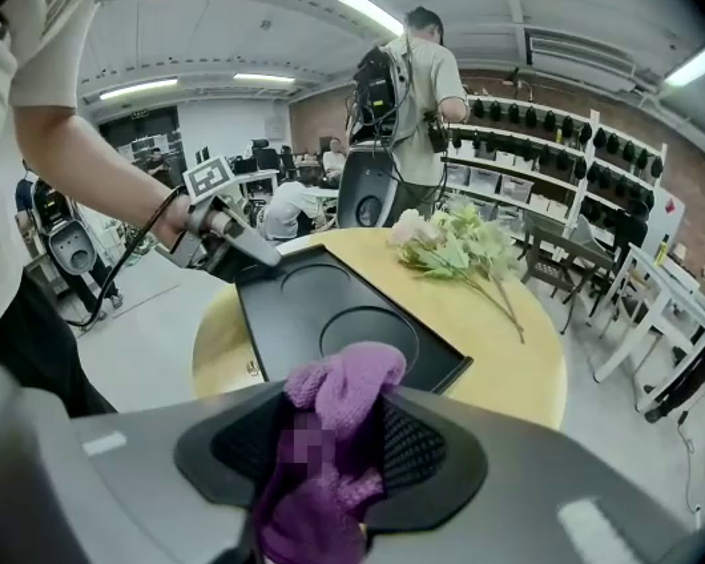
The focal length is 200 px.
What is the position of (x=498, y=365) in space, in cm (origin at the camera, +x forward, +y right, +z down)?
(21.6, 18.6, 10.3)

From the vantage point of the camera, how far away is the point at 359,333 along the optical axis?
0.19m

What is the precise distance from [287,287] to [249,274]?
6.6 centimetres

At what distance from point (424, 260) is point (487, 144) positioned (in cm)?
311.0

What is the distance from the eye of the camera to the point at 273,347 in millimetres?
175

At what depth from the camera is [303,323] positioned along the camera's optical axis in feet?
0.65

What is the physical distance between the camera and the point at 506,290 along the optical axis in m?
0.34

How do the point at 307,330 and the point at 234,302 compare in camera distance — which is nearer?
the point at 307,330

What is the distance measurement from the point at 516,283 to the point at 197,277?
2.26 m

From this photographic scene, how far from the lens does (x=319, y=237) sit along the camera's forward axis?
538mm

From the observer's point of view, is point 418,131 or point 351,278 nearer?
point 351,278

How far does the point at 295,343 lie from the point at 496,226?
443mm

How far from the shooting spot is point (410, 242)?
1.216 ft

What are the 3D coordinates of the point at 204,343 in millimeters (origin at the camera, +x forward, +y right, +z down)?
(242, -216, 92)

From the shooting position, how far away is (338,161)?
3527 millimetres

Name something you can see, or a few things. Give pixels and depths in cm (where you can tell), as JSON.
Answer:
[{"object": "cloth", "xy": [322, 484]}, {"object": "table", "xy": [515, 351], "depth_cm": 22.9}, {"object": "box", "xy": [329, 303], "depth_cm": 21.9}, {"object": "person", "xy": [415, 85]}]

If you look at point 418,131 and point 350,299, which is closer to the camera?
point 350,299

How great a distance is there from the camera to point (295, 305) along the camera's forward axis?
0.22 metres
